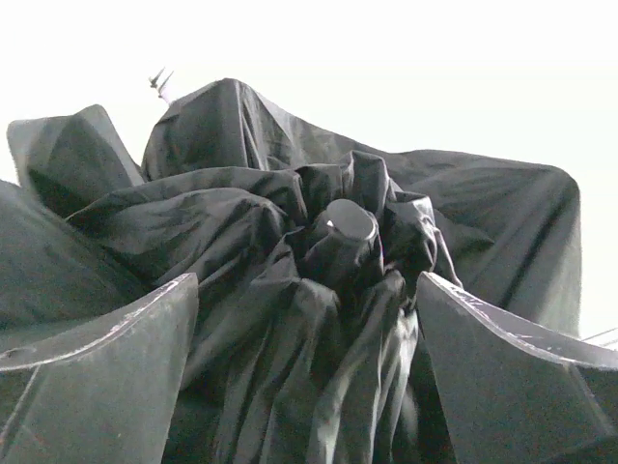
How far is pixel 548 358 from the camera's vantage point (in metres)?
0.067

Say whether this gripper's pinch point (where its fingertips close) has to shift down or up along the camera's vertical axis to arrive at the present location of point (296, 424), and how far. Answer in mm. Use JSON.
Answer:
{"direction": "down", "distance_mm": 48}

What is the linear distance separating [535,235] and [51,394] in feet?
0.822

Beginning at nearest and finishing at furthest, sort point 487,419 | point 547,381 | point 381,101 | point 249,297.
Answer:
point 547,381 < point 487,419 < point 249,297 < point 381,101

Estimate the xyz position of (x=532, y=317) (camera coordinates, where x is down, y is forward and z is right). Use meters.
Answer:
(0.047, 0.214, 0.126)

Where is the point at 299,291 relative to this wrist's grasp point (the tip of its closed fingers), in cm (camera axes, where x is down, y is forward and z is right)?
(0.3, -1.1, -0.3)

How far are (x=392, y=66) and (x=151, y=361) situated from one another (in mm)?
749

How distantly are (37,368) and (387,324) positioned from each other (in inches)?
4.23

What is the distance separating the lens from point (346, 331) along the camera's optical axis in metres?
0.144

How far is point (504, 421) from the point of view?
8.2 cm

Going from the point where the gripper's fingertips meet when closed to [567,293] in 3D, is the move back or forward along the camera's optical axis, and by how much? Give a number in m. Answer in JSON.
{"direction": "forward", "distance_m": 0.077}

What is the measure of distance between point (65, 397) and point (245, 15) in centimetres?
87.5

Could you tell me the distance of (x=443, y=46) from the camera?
0.690 metres

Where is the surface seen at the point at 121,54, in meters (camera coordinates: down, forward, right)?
(-0.359, 0.744, -0.381)

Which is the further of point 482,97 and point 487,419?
point 482,97

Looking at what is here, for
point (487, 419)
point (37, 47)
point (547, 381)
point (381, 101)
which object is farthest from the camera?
point (381, 101)

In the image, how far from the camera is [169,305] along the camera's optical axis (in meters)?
0.117

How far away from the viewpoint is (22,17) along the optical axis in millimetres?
538

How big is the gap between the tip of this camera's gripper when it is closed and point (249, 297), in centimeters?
2.4

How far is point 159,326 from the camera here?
11.0 centimetres

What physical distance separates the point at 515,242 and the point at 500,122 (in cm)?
55.3

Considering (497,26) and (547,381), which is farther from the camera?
(497,26)

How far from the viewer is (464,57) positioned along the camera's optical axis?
0.685 meters

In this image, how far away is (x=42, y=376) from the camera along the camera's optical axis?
0.063 metres

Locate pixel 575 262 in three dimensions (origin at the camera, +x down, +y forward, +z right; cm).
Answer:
(1.7, 22.9, 16.2)

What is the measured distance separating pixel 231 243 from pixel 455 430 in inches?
4.26

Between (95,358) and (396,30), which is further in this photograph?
(396,30)
